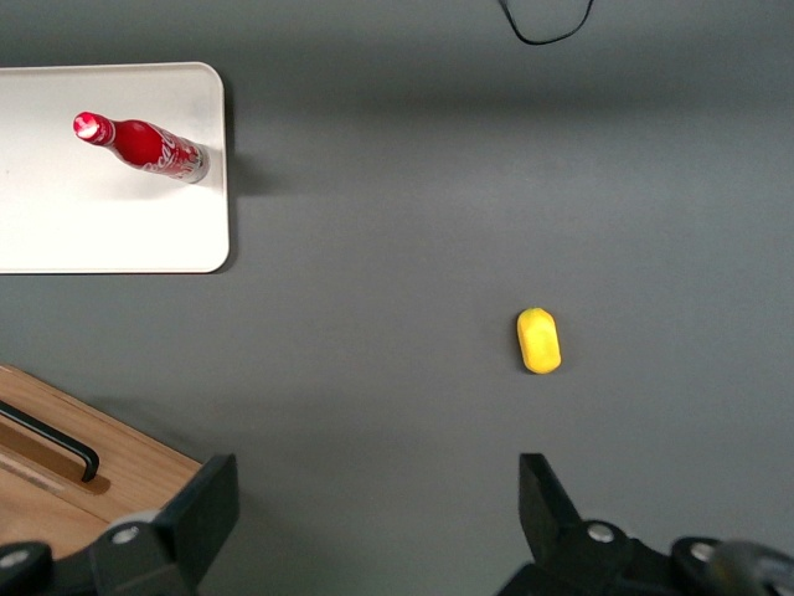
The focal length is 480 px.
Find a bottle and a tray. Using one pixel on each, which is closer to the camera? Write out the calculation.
Bottle: at (147, 148), depth ~ 49.9 cm
Tray: at (81, 211), depth ~ 64.0 cm
Depths: 49.9 < 64.0
Answer: bottle
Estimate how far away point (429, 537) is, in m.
0.657
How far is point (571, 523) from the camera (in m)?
0.102
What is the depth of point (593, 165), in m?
0.594
